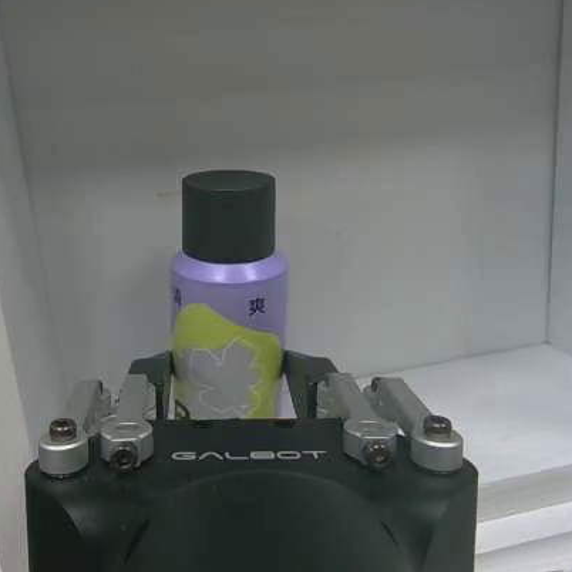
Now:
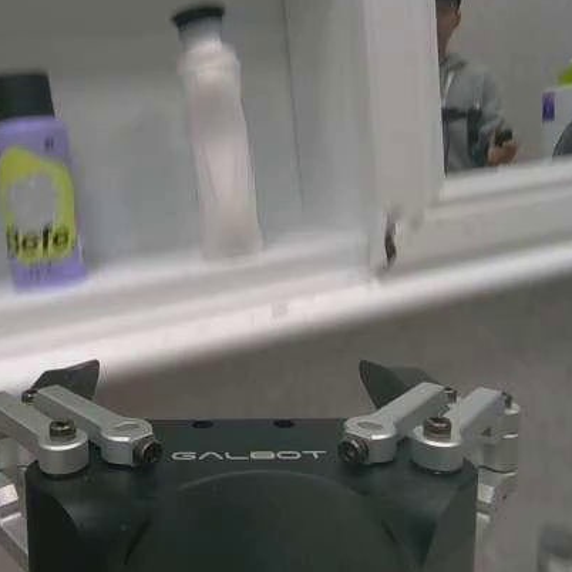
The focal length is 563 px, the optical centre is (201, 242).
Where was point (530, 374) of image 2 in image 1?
out of view
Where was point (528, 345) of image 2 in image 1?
out of view
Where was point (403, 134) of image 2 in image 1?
out of view
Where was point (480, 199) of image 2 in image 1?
out of view
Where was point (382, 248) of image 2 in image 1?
out of view
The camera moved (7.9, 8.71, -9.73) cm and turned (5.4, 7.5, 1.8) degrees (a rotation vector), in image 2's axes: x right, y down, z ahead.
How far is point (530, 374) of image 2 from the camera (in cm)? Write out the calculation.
Same point in image 1: out of view, so can't triangulate
Depth ≈ 51.8 cm
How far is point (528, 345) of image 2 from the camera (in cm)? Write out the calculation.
Same point in image 1: out of view, so can't triangulate
Depth ≈ 51.2 cm
